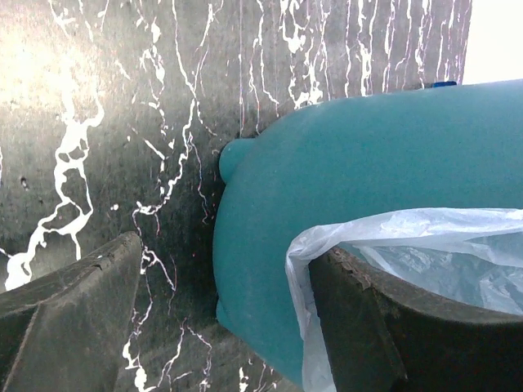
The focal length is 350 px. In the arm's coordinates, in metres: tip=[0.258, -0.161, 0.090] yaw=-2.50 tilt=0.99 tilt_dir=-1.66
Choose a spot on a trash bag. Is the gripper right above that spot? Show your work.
Trash bag: pixel (493, 257)
Where the gripper would land: (126, 209)
Error right in the picture ~ 0.041 m
Error up in the picture ~ 0.006 m (measured parallel to the ground, though from here the point appears below the landing spot)
Picture right, in the arm's axes = (cos(yaw), sin(yaw)) = (cos(-2.50), sin(-2.50)) = (-0.801, -0.598)
Picture up, in the arm's axes = (-sin(yaw), cos(yaw)) = (0.598, -0.801)
Move = error right * picture right + error up * picture up = 0.041 * (-0.801, -0.598) + 0.006 * (0.598, -0.801) = (-0.029, -0.029) m
Target = tip + move = (0.258, -0.161) + (-0.029, -0.029) = (0.229, -0.190) m
Length of the move = sqrt((-0.029)**2 + (-0.029)**2) = 0.041 m
Lined up (within 0.02 m)? 0.041 >= 0.02, so no
